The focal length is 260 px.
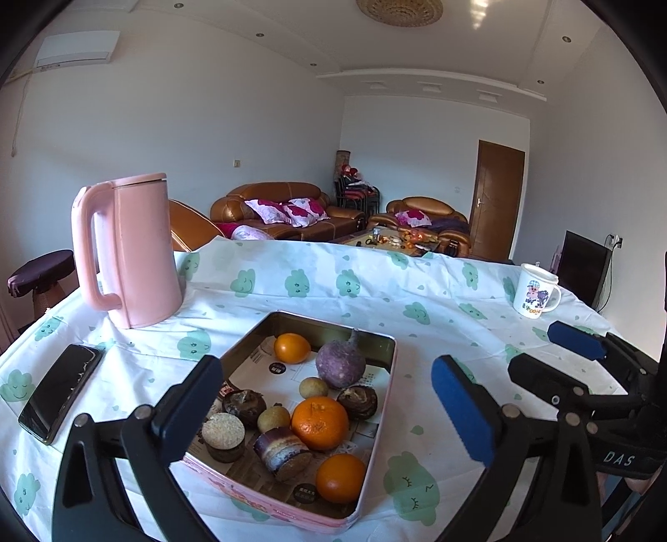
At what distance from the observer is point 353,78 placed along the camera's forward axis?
10.428ft

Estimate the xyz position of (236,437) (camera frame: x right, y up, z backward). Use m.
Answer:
(-0.066, -0.111, -0.154)

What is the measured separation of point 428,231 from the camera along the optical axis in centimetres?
316.8

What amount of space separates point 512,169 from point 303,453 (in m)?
4.858

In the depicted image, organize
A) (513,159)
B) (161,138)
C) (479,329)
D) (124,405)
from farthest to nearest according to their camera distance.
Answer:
1. (513,159)
2. (161,138)
3. (479,329)
4. (124,405)

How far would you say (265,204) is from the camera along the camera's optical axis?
253.4cm

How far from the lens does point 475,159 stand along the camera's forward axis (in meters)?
3.423

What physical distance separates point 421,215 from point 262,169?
7.683 feet

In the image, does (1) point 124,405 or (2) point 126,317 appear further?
(2) point 126,317

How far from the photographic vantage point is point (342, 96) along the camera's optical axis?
4014mm

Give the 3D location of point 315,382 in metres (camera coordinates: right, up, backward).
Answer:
(-0.010, -0.091, -0.228)

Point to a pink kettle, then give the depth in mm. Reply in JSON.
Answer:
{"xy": [125, 250], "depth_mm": 262}

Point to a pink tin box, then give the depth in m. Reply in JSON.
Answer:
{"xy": [334, 439], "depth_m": 0.169}

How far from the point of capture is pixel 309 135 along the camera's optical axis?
3615 millimetres

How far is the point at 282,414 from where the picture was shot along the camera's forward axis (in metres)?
0.182

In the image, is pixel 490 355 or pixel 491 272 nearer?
pixel 490 355

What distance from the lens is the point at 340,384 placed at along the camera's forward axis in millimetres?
233

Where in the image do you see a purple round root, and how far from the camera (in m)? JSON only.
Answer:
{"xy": [341, 366], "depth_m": 0.231}

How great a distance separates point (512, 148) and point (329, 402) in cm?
489.1

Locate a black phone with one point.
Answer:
(61, 392)

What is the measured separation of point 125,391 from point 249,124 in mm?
3265
